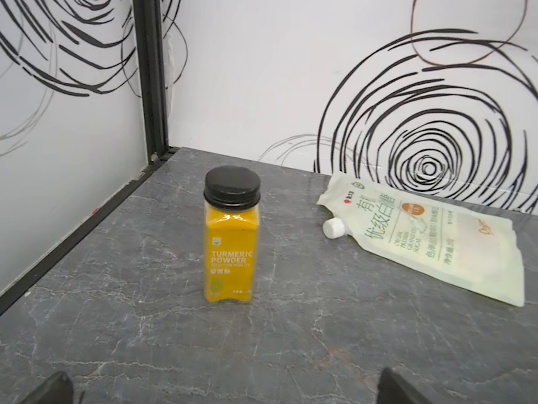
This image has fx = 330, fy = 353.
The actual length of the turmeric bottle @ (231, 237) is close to 10.6 centimeters.
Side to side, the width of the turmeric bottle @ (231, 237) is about 4.0 centimeters.
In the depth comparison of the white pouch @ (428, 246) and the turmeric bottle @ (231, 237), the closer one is the turmeric bottle.
